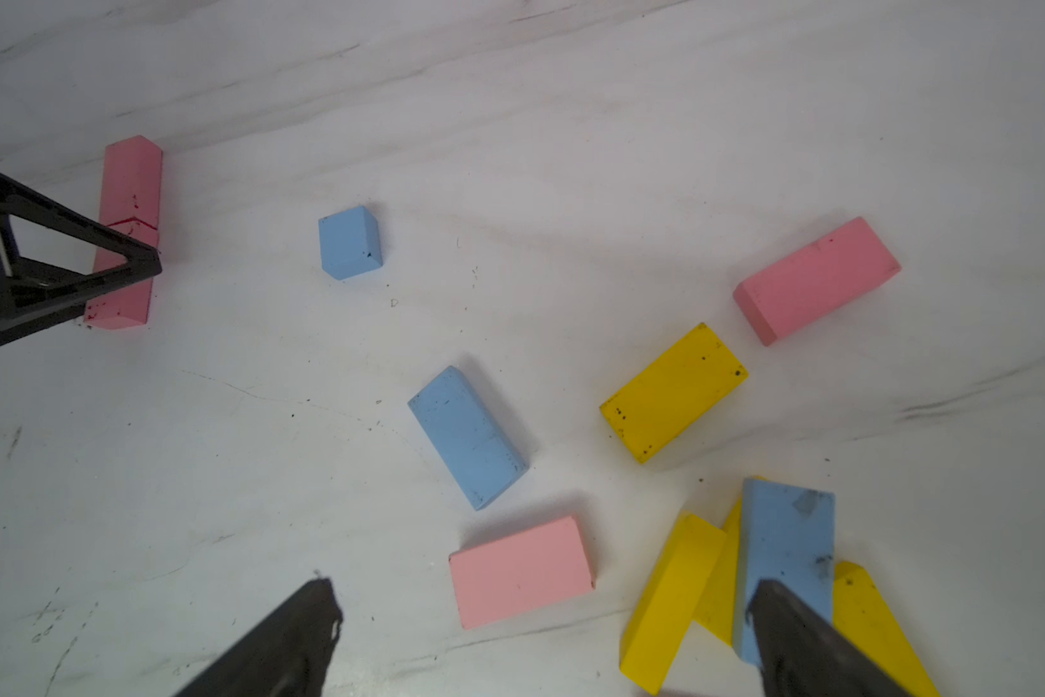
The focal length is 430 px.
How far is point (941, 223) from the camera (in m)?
0.202
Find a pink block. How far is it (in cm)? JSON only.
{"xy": [848, 261], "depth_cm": 19.1}
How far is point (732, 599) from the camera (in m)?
0.167
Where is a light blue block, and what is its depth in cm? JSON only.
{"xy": [351, 253], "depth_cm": 23.6}
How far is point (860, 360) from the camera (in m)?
0.195
